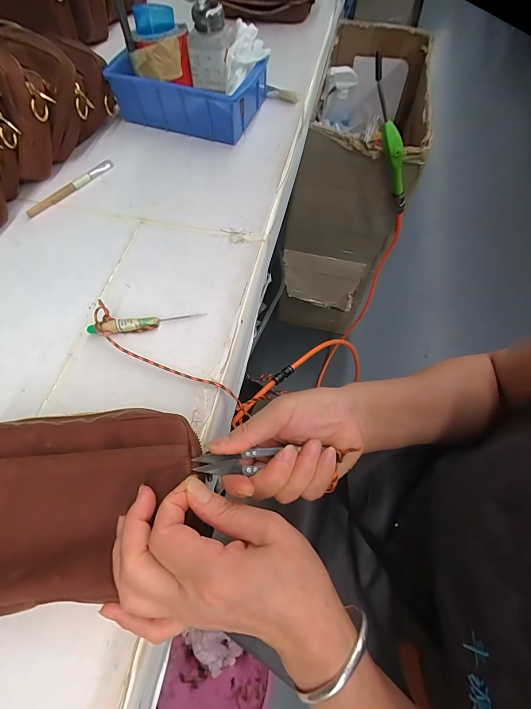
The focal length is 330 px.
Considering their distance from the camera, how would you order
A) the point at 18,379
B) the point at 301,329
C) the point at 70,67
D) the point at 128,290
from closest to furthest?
the point at 18,379
the point at 128,290
the point at 70,67
the point at 301,329

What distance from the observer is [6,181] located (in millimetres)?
398

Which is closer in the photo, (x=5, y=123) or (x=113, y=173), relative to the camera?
(x=5, y=123)

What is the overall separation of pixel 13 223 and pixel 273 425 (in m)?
0.425

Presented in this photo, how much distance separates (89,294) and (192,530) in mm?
288

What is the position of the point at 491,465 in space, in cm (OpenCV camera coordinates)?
(16.8, 8.2, 24.6)

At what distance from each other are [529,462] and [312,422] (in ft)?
0.464

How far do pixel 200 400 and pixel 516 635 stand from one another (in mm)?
262

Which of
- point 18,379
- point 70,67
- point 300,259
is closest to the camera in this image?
point 18,379

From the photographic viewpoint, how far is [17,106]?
0.383 meters

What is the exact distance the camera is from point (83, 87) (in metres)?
0.444

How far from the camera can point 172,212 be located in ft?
1.378

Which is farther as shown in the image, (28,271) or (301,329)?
(301,329)

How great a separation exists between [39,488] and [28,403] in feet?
0.379

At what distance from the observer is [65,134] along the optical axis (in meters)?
0.435

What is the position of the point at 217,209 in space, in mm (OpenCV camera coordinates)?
(-59, -179, 409)

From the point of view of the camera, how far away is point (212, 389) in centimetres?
31.1

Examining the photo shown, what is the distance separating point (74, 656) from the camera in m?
0.229

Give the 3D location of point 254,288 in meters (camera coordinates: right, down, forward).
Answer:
(-0.012, -0.073, 0.367)

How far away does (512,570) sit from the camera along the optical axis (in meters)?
0.197

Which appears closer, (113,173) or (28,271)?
(28,271)

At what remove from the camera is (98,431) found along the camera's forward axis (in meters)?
0.245

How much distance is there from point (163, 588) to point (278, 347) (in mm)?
1027
